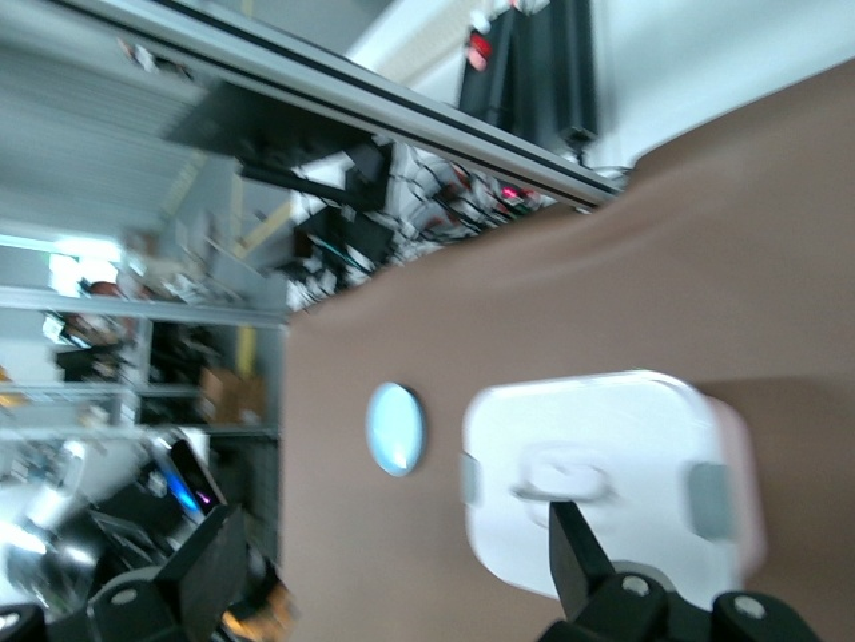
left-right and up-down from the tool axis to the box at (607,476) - 7.8 inches to the right / 5.6 inches down.
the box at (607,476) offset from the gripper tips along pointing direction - 14.0 inches.
